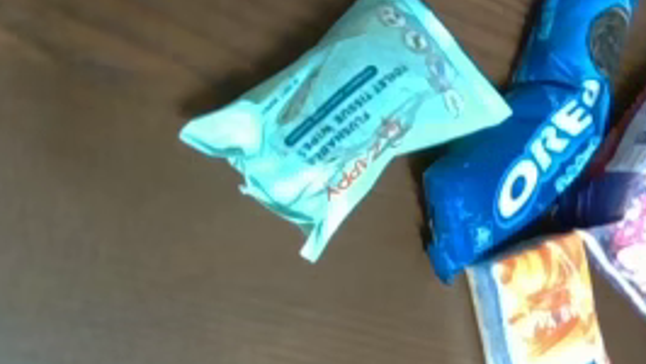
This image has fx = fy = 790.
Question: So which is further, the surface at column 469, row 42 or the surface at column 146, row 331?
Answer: The surface at column 469, row 42.

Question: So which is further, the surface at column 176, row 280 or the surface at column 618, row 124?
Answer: The surface at column 618, row 124.

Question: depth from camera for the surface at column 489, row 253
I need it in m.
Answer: About 0.380m.

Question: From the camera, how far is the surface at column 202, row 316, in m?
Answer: About 0.338m.

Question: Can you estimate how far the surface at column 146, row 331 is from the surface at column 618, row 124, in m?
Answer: About 0.250m.

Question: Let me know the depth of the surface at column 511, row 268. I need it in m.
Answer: About 0.364m.

